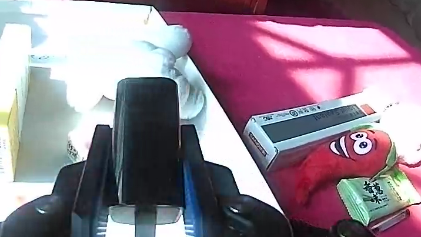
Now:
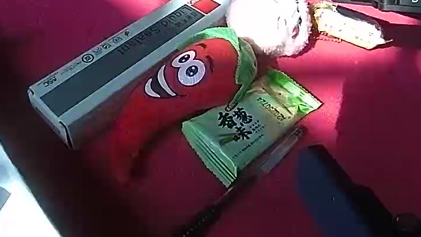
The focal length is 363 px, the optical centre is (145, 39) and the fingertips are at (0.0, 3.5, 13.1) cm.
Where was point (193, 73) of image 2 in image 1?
[363, 147]
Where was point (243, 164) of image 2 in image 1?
[373, 218]
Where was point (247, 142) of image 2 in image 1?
[378, 205]
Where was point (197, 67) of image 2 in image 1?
[366, 144]
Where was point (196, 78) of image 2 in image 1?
[364, 151]
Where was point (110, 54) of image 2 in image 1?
[308, 116]
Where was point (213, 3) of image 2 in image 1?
[371, 110]
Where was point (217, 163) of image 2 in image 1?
[357, 212]
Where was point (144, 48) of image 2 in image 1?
[328, 122]
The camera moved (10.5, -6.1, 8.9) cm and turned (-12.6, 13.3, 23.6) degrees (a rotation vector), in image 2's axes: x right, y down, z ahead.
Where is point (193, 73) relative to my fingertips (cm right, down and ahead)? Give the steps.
In image 1: (363, 147)
Lens distortion: large, but it has little effect on this depth
Without the rotation = (363, 147) rotated by (12.6, -13.3, -23.6) degrees = (266, -9)
Parallax in y = -9 − 73 = -82 px
Pixels from centre = -9 − 39 = -48 px
Depth = (focal length × move down − pixels from centre × move ahead) ÷ parallax = (363 × (-6.1) − (-48) × 8.9) ÷ (-82) = (-2214.3 − (-427.2)) ÷ (-82) = -1787.1 ÷ (-82) = 21.8 cm
Right of the camera = (x − centre x) × depth ÷ focal length = (193 − 145) × 21.8 ÷ 363 = 2.9 cm
Down from the camera = (y − centre y) × depth ÷ focal length = (73 − 39) × 21.8 ÷ 363 = 2.0 cm
Offset = (right, down, depth) − fingertips = (2.9, 2.0, 21.8) − (0.0, 3.5, 13.1) = (2.9, -1.5, 8.7) cm
Between the fingers? no
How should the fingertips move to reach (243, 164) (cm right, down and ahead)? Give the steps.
In image 1: (373, 218)
Lens distortion: too large to triangulate
Depth by eye ≈ 20.8 cm
Right of the camera ≈ 6.0 cm
Down from the camera ≈ 7.7 cm
Offset = (right, down, depth) − fingertips = (6.0, 7.7, 20.8) − (0.0, 3.5, 13.1) = (6.0, 4.2, 7.7) cm
Between the fingers? no
